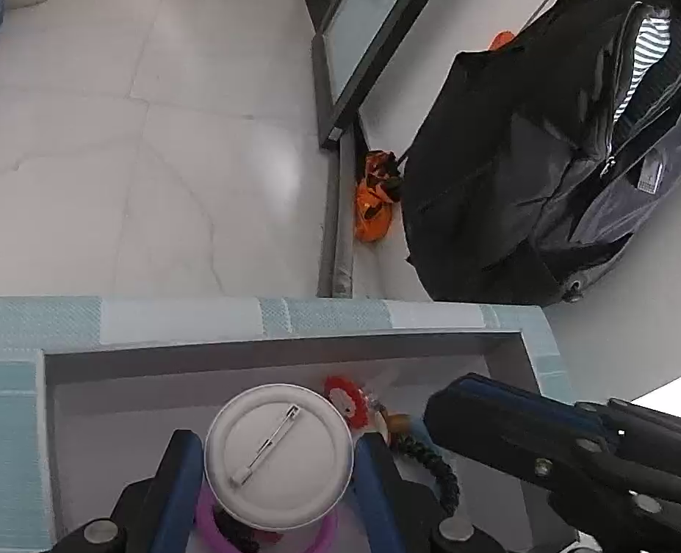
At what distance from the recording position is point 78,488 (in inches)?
4.90

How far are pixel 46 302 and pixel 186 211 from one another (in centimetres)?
63.4

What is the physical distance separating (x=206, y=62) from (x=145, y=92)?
0.236m

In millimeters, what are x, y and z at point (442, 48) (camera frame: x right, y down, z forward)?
(196, -416, 739)

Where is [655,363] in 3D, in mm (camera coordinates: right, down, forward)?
(320, 73, 368)

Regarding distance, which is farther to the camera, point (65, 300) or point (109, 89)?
point (109, 89)

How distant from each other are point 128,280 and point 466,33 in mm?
693

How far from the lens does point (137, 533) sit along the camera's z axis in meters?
0.067

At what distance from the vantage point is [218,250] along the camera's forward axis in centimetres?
74.2

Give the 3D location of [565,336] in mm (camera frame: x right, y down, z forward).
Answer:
(266, 62, 484)

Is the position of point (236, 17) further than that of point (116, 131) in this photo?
Yes

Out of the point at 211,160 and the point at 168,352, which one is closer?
the point at 168,352

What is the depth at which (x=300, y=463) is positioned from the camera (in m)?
0.115

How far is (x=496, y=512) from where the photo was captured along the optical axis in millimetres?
176

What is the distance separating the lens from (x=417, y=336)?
159 millimetres

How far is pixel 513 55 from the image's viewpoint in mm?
410

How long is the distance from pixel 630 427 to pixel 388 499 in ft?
0.319

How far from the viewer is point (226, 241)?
0.761 metres

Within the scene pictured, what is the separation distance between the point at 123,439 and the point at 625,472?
0.513ft

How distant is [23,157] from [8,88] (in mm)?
249

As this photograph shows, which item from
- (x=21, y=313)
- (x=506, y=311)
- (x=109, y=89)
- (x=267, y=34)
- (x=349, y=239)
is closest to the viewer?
(x=21, y=313)

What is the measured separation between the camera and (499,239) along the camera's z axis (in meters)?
0.412

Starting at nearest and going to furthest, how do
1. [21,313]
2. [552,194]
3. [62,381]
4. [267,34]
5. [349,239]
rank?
1. [62,381]
2. [21,313]
3. [552,194]
4. [349,239]
5. [267,34]
